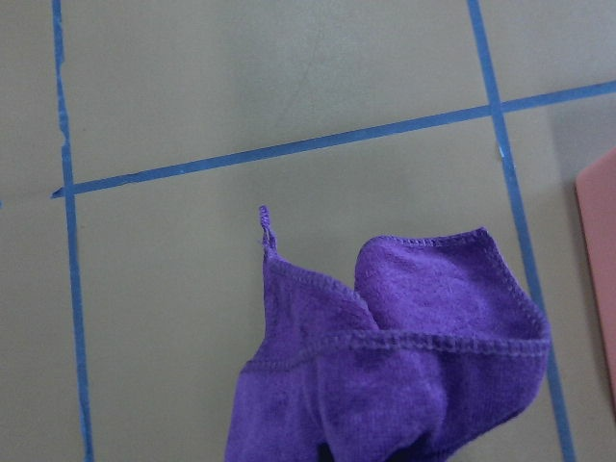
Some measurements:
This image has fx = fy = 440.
- the spot at <412, 343> depth (from camera): 17 cm
- straight-line distance the spot at <15, 353> to the spot at <345, 101>: 38 cm
- the spot at <369, 396> depth value: 16 cm
- the spot at <15, 353> z distance from camera: 41 cm
- straight-line distance the spot at <476, 411> to the spot at <369, 396>: 5 cm
